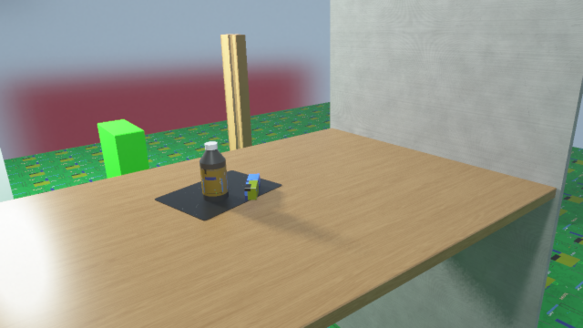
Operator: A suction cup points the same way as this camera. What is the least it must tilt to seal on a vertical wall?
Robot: 19 deg.
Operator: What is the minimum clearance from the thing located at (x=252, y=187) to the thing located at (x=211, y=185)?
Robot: 1.8 inches.
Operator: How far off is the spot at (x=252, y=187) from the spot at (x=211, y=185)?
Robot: 3.9 inches.
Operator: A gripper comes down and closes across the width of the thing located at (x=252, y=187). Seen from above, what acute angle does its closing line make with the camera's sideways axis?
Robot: 2 deg.
